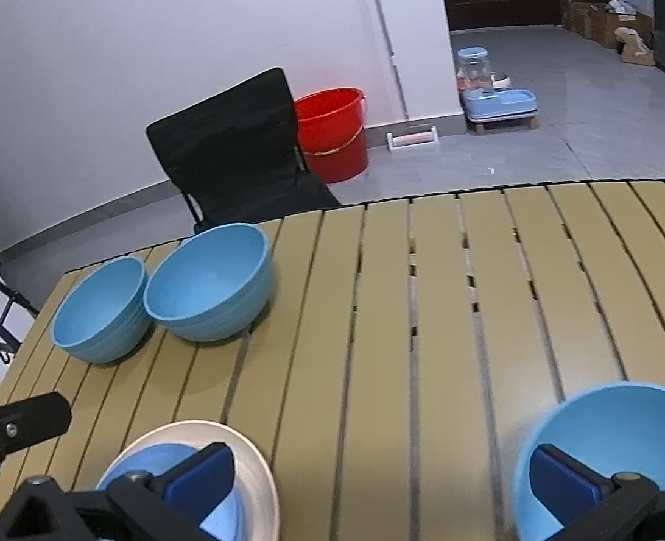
**Need depth of the lone bowl near column 625, row 437 from the camera. Answer in centimetres.**
23 centimeters.

**How far is the point at column 562, row 55 from me, looking through this camera? Answer in centimetres.**
248 centimeters.

**Nearer to camera: the point at column 233, row 83, or the point at column 178, row 275?**
The point at column 178, row 275.

**Need to know if the point at column 662, row 169 is further from the camera than the point at column 477, row 104. (yes/no)**
No.

**Would the point at column 312, row 359 be more than 33 centimeters from the camera in this shot? (yes/no)**
Yes.

**What distance separates the point at column 265, row 37 from the camera? Answer in centimetres.**
161 centimeters.

